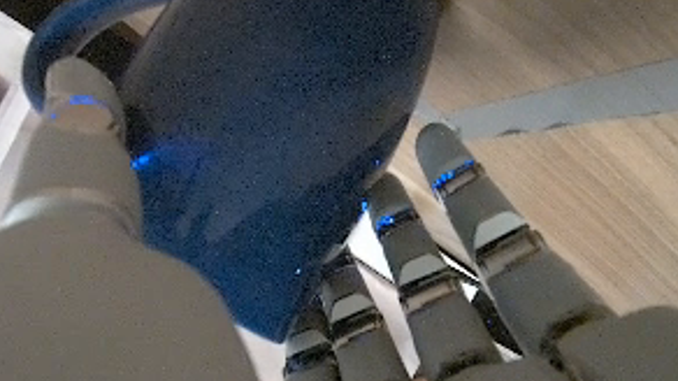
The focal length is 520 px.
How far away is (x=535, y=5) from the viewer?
0.486ft

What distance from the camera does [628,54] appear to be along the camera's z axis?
5.73 inches

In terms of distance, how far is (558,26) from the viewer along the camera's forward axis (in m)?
0.150

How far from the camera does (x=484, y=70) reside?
0.188 m

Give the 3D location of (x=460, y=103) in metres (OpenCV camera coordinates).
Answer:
(0.046, -0.030, 0.217)

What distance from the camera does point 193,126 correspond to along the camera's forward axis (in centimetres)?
11.2

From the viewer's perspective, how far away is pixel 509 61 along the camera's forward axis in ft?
0.574

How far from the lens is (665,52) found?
0.138 metres

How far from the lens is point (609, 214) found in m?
0.232

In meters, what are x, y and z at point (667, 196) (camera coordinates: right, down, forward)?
(0.112, 0.004, 0.195)

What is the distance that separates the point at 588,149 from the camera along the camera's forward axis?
0.196 m

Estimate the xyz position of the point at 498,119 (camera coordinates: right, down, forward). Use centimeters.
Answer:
(5.9, -2.3, 21.2)
